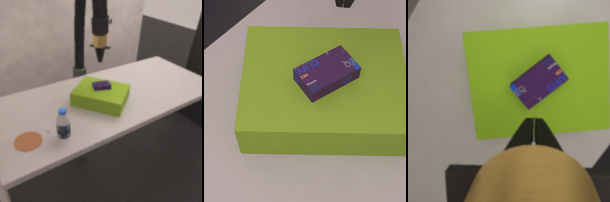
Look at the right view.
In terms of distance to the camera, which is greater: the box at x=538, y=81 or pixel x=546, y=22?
That's pixel x=546, y=22.
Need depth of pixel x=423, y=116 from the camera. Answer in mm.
I'd estimate 421 millimetres.
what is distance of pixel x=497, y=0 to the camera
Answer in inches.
Its depth is about 12.0 inches.
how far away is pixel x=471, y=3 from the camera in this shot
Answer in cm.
Pixel x=471, y=3 sits about 31.4 centimetres away.
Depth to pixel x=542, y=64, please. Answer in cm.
The depth is 24.9 centimetres.
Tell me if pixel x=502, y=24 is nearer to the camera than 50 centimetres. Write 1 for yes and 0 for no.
1
